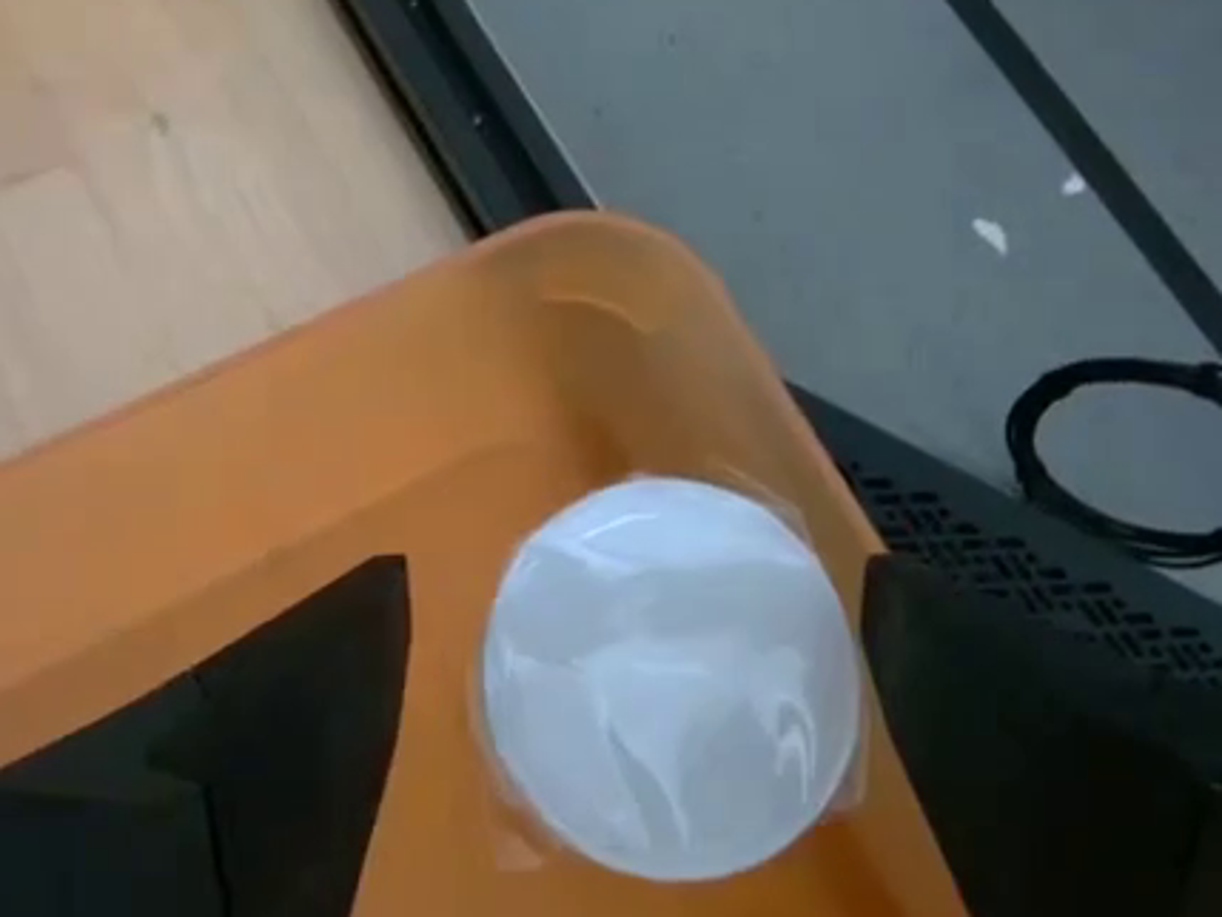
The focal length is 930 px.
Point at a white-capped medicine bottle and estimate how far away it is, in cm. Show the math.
Location: (667, 667)
Endpoints: (670, 479), (670, 881)
Apparent size = 881 - 479 = 402 px
True size ≈ 4.4 cm
Distance = focal length * true size / apparent size = 930 * 4.4 / 402 = 10.2 cm
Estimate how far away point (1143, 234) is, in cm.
128.3
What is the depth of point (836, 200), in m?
1.22
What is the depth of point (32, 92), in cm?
18.8
